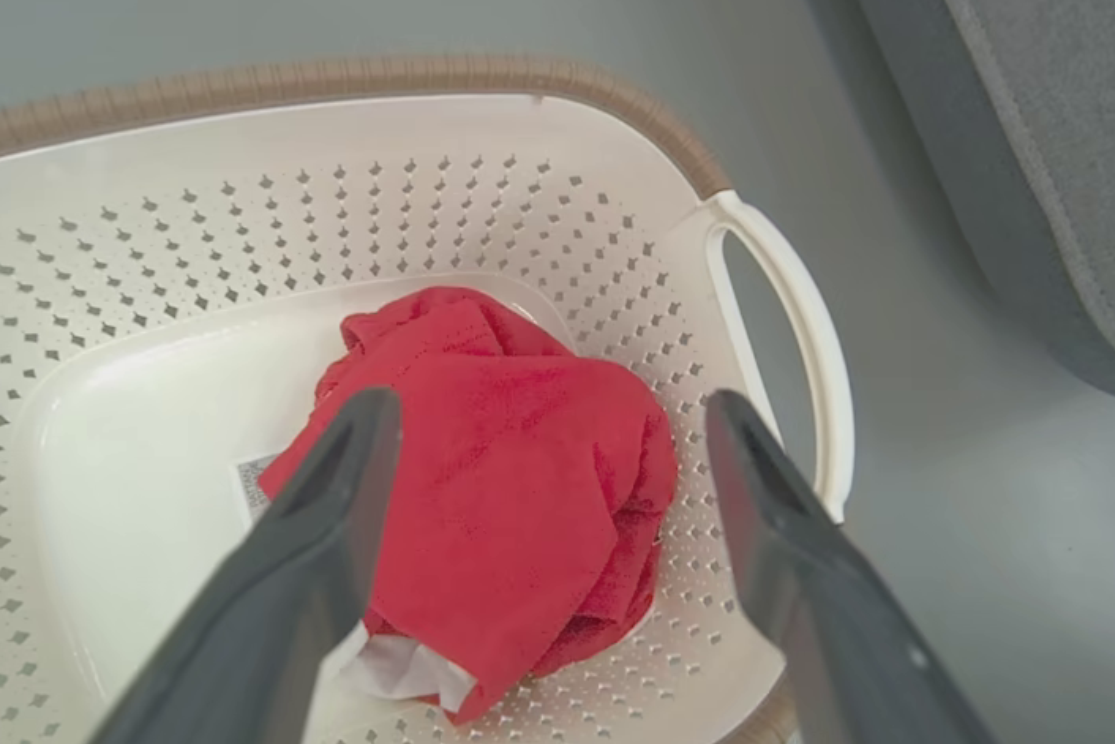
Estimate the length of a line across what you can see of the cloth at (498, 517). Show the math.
True size ≈ 17.6 cm
Opposite edges: (384, 305), (577, 663)
Size in pixels = √((577 − 384)² + (663 − 305)²) = 407 px
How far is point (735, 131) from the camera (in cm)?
46.2
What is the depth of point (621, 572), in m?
0.293
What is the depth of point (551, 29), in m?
0.456
